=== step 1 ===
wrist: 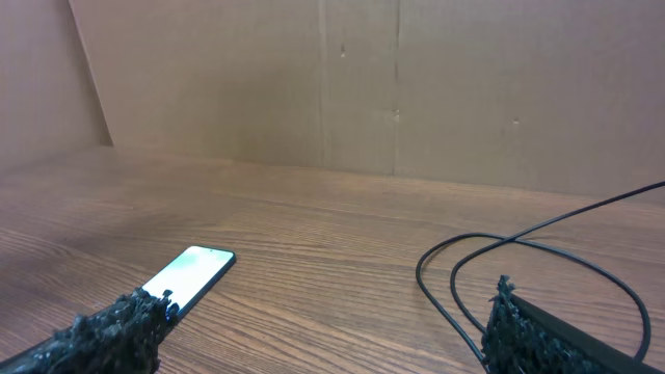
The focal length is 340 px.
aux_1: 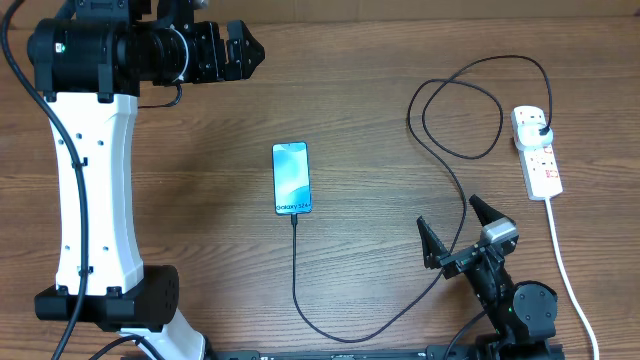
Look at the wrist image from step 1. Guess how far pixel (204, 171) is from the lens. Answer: around 74.7 cm
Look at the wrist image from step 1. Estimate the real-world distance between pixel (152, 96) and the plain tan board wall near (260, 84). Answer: around 32.5 cm
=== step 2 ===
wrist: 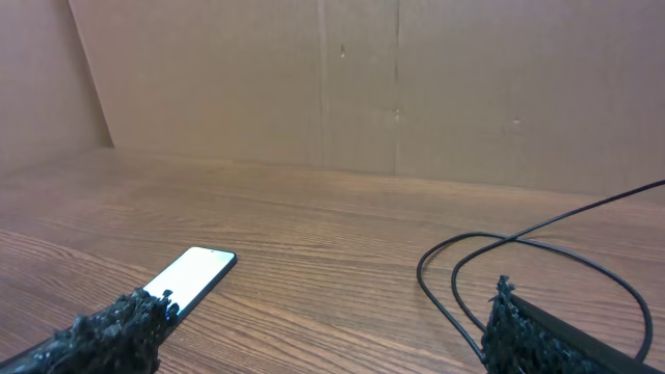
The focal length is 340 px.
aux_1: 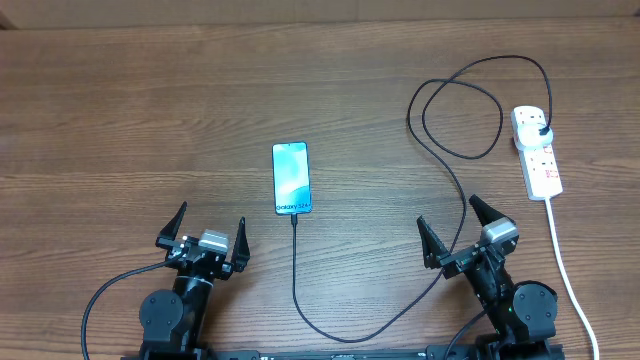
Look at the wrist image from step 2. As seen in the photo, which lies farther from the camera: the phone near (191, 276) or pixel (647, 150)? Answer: pixel (647, 150)
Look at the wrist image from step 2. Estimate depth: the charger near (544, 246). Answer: around 41.8 cm
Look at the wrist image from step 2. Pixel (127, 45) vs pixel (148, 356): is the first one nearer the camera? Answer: no
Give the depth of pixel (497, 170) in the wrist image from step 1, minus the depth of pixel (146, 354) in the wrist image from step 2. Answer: 49.0 cm
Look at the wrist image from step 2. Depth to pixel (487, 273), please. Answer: around 38.2 cm
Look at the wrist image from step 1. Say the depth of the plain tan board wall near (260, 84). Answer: around 69.7 cm
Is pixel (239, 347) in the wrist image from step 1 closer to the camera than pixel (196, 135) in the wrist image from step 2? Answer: yes
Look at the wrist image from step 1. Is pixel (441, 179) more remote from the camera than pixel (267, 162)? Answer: no
